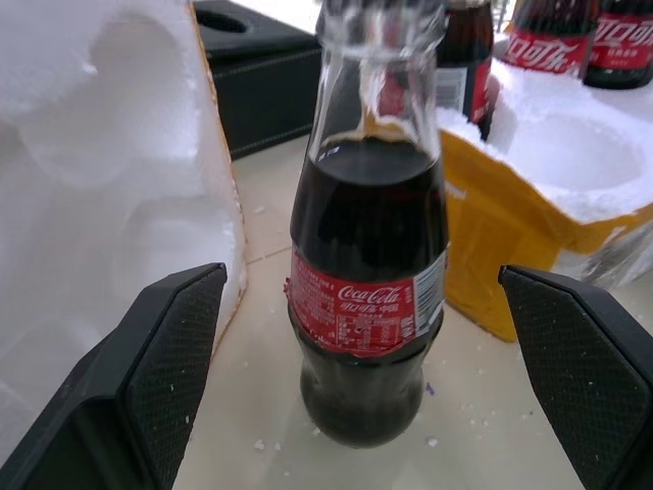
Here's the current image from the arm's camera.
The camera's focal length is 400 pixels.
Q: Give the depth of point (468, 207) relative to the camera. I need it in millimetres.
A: about 181 millimetres
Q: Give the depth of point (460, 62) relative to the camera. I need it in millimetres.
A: about 201 millimetres
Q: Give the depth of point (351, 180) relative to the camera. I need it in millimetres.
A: about 106 millimetres
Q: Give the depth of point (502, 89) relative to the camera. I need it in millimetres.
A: about 229 millimetres
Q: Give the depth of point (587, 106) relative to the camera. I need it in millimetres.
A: about 211 millimetres
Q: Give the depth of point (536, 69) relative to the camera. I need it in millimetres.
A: about 243 millimetres
